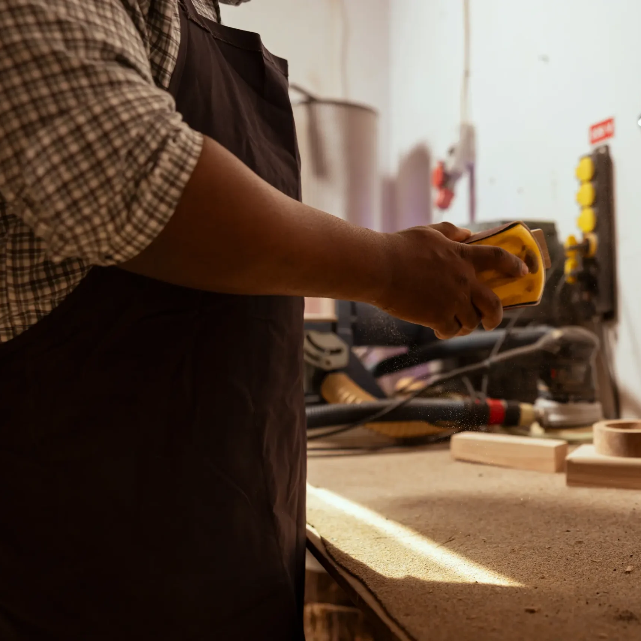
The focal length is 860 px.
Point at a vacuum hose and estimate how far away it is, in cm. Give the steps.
Location: (426, 412)
Endpoints: (305, 412), (534, 412)
Size in pixels = 534 − 305 = 229 px
Physical size ≈ 42.5 cm
Depth = focal length × physical size / size in pixels = 860 × 42.5 / 229 = 159.6 cm
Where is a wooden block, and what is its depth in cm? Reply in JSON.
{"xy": [627, 469], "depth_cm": 118.0}
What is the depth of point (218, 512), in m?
0.810
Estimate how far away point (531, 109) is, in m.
2.057
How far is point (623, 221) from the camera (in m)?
1.745
